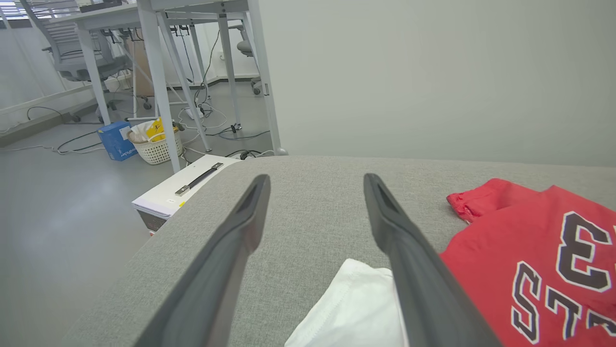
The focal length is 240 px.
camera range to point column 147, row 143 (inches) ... 50.5
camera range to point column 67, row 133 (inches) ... 79.8
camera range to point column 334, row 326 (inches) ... 8.1
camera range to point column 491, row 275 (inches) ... 8.5
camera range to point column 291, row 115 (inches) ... 28.6
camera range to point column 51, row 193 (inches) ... 48.0
